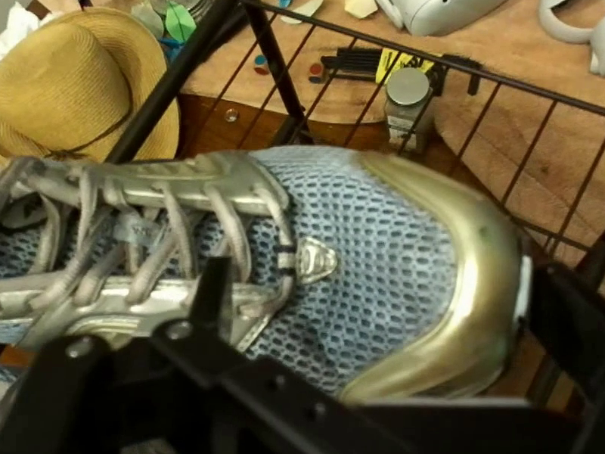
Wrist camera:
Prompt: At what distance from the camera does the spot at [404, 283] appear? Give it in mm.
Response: 165 mm or so.

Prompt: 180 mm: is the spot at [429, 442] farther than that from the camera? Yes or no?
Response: no

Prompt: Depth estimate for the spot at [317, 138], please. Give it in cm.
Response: About 68.1 cm.

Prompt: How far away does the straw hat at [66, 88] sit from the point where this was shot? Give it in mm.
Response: That's 645 mm.

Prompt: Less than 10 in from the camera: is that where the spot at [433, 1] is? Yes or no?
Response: no

